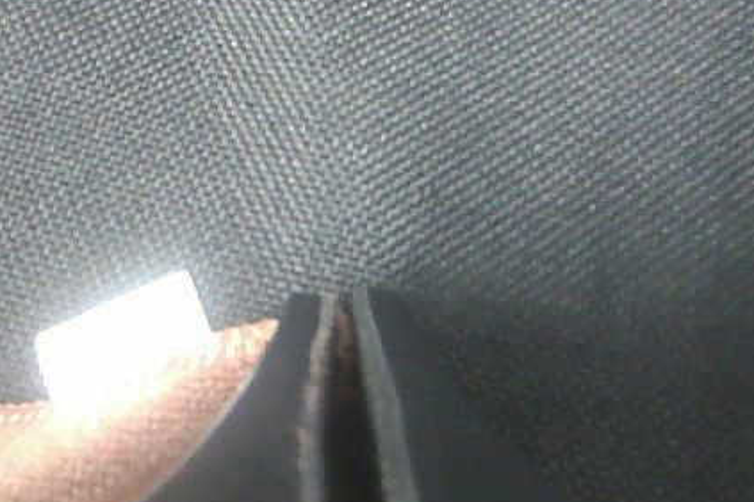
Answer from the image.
Prompt: Estimate the camera's range to the small white tag. Report lengths in mm. Number only.
Response: 127

Prompt: Do you know how wide the small white tag is, in mm? Number only.
Response: 10

Prompt: What's the real length of the small white tag, longest dimension, in mm? Number only.
Response: 25

